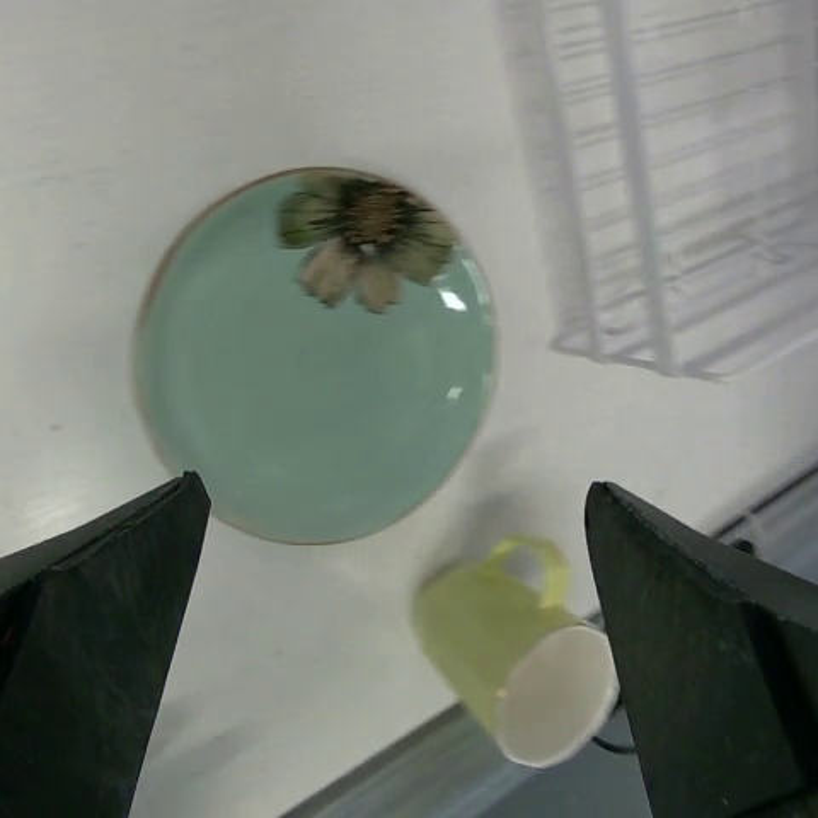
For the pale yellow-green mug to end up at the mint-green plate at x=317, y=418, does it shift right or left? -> left
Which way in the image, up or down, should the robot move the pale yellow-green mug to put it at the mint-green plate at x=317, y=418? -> up
